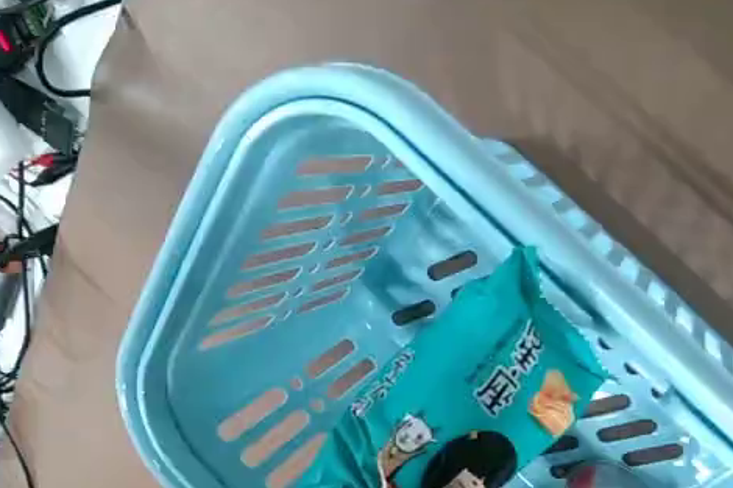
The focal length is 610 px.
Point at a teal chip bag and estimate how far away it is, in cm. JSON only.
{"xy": [498, 376], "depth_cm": 15.2}
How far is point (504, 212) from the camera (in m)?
0.172
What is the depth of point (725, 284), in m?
0.331
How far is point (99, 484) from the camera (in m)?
0.675
